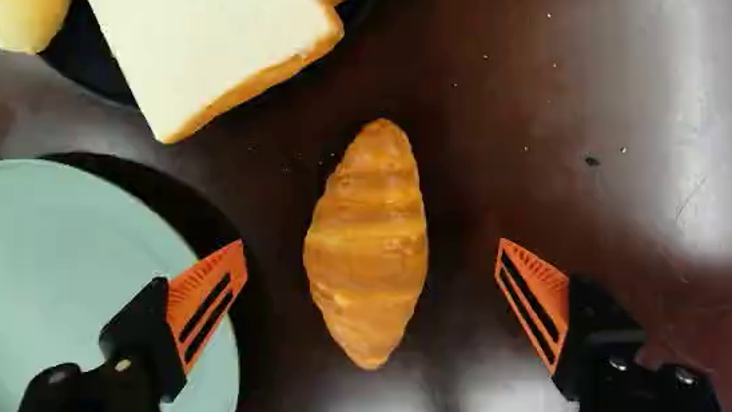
Operator: Is the croissant located at (365, 242) narrow enough relative to a 3 centimeters gripper opening? (yes/no)
Robot: no
Operator: If the robot picked up the dark plate located at (78, 52) and carried it over to the croissant located at (365, 242), would it move up or down in the image?
Robot: down
Operator: Taking the green plate located at (42, 249) as reference, does the croissant located at (365, 242) lie to the right or left of it in the picture?
Robot: right
Operator: To bring the dark plate located at (78, 52) to the croissant located at (365, 242), should the robot move it toward the left or the right side of the image?
Robot: right
Operator: Take the green plate located at (42, 249) as the reference point: in the frame, is the dark plate located at (78, 52) up or down from it?
Robot: up
